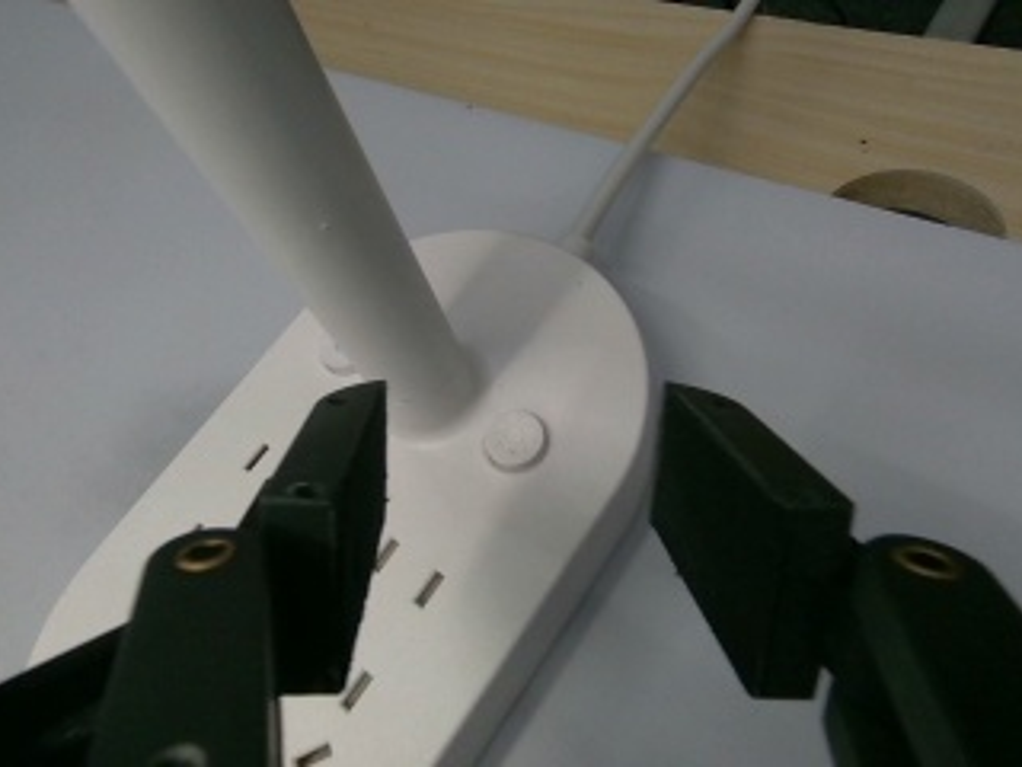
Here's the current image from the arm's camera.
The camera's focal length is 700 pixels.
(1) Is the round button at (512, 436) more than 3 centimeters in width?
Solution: No
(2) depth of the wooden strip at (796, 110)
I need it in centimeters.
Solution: Around 23.8 centimeters.
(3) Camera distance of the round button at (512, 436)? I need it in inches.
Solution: Maybe 5.9 inches.
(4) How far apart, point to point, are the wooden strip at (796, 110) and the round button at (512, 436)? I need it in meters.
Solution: The distance is about 0.174 meters.
